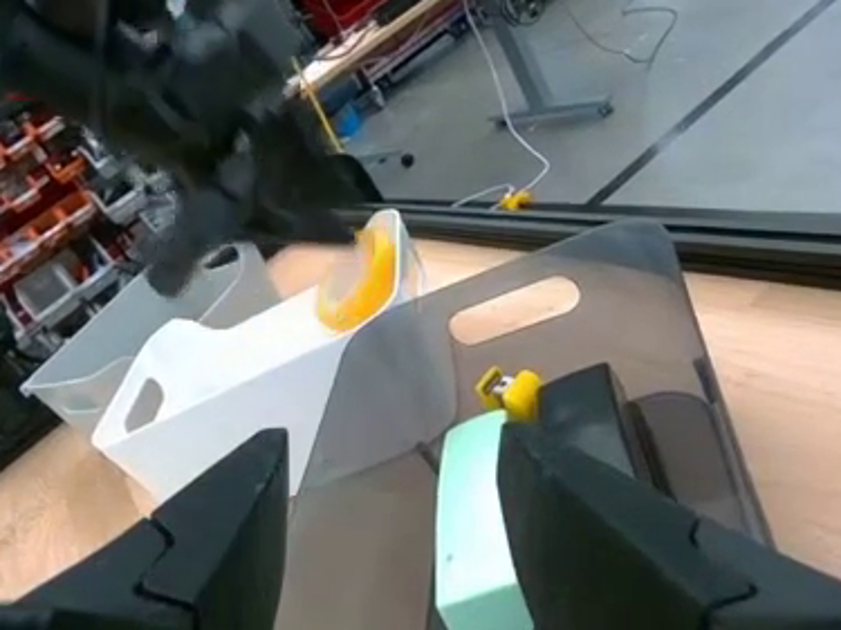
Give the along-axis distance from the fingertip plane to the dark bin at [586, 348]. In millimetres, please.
186
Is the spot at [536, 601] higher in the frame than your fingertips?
no
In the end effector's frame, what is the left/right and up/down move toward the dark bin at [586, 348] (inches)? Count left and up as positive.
(-3.9, -2.3)
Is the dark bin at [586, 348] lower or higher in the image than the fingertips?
higher
